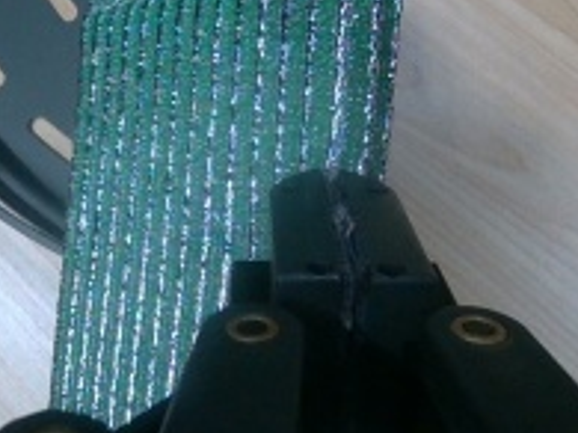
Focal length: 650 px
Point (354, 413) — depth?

From the lens, point (354, 413) is about 8.2 cm away.

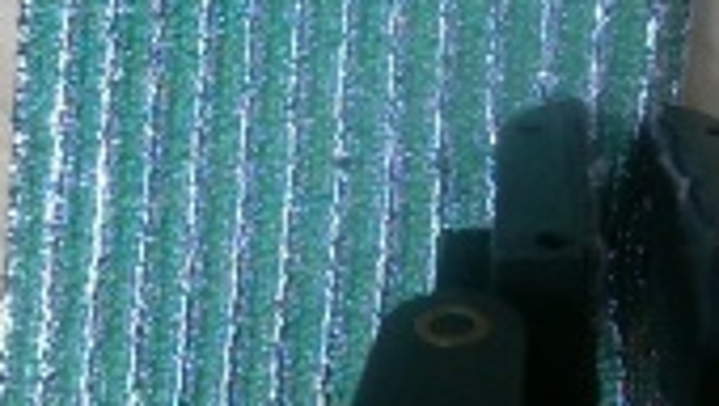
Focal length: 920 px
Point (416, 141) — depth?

From the lens, point (416, 141) is about 10.9 cm away.

